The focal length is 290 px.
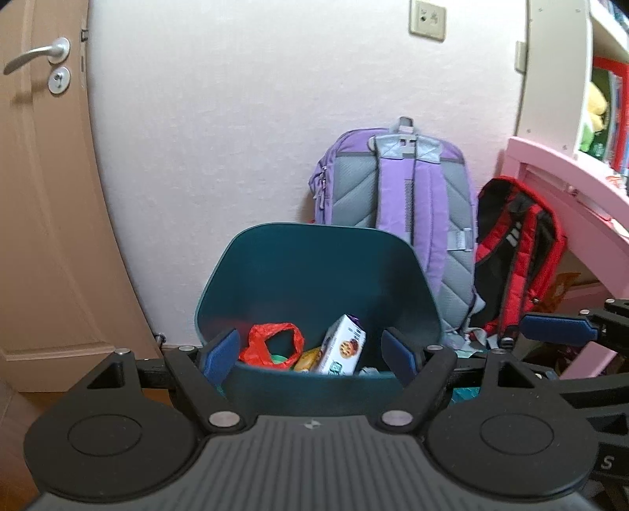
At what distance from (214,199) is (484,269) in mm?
627

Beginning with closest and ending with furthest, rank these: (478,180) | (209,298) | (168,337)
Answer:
(209,298)
(478,180)
(168,337)

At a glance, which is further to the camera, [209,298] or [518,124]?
[518,124]

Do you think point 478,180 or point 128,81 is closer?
point 128,81

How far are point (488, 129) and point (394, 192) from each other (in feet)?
1.162

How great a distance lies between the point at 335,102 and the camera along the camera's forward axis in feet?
1.733

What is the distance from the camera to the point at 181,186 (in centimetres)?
59.8

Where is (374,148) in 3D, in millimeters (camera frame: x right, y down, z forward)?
(115, -207, 502)

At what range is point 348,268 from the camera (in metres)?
0.413

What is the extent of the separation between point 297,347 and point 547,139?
0.682 metres

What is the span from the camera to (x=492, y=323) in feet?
1.732

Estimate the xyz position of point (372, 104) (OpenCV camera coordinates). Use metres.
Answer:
(0.124, -0.323, 0.534)

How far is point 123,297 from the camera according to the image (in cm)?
63.3

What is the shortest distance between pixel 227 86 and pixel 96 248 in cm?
45.3

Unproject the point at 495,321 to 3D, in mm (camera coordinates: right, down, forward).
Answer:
(387, 126, 524)

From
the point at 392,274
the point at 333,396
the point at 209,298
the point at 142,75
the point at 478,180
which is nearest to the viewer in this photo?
the point at 333,396

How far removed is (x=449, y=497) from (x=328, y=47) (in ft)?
2.047

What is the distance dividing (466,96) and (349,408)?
0.660 m

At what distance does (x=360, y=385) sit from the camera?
0.681 feet

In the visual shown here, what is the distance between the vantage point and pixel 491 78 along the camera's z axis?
490 millimetres

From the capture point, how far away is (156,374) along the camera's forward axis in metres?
0.085

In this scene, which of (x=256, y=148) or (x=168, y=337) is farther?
(x=168, y=337)

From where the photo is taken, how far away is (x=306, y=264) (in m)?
0.412
